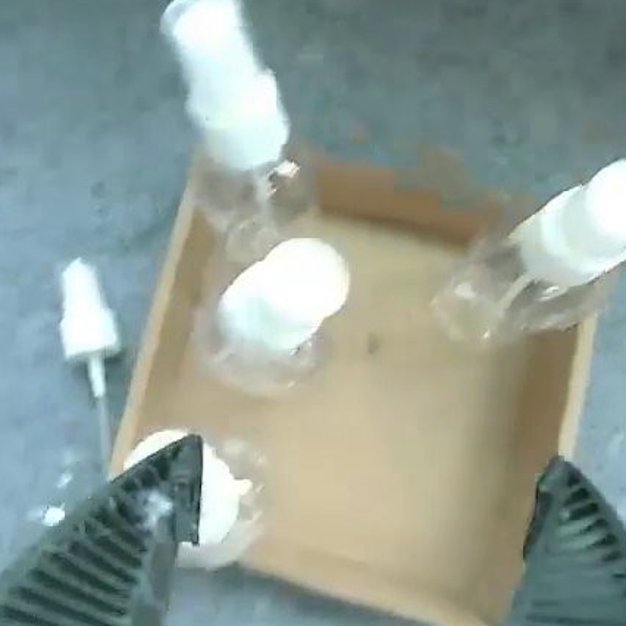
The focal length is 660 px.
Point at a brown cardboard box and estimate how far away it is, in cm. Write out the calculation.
Pixel: (407, 456)
Edge pixels: (304, 587), (424, 154)
Apparent size = sqrt((424 - 304)**2 + (587 - 154)**2) = 449 px
Physical size ~ 18.3 cm
Distance from the camera = focal length * physical size / apparent size = 660 * 18.3 / 449 = 26.9 cm
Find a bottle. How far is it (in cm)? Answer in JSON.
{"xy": [535, 279], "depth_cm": 18.0}
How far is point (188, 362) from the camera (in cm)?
27.7
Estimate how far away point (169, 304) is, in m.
0.243
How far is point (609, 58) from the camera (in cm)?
28.9
